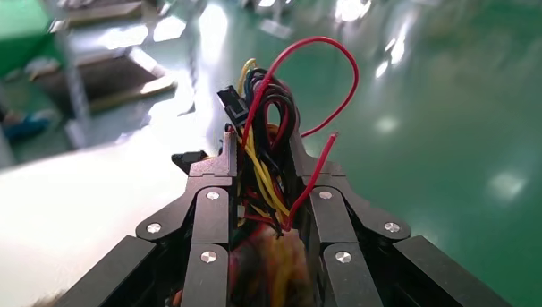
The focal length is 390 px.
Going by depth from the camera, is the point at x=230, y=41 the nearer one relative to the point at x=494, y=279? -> no
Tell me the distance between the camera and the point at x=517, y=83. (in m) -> 3.18 m
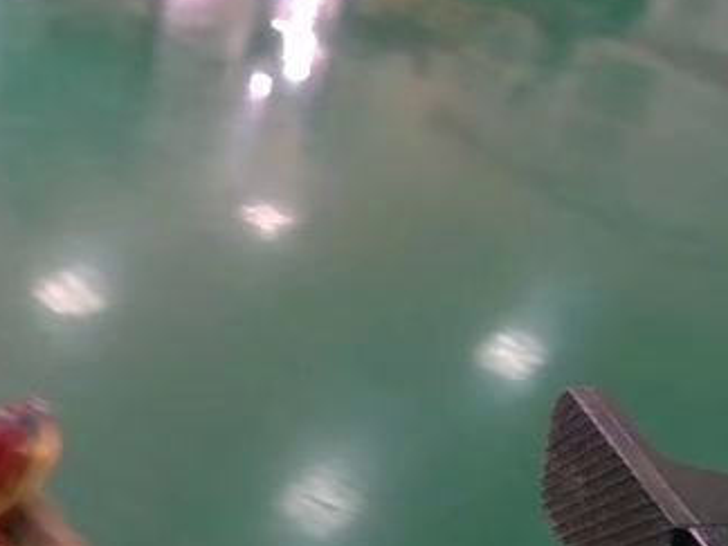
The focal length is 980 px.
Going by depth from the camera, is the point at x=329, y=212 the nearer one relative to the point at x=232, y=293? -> no
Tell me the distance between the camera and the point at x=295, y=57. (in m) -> 3.87 m
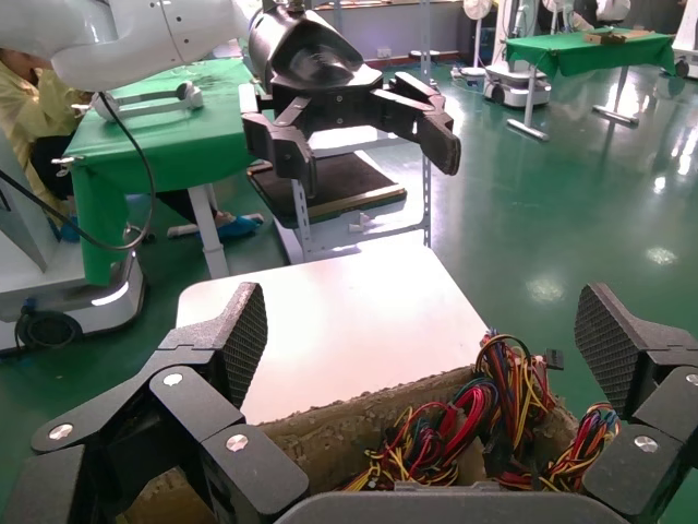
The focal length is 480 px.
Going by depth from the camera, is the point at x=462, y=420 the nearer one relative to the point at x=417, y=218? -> yes
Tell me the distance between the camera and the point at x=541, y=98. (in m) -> 4.76 m
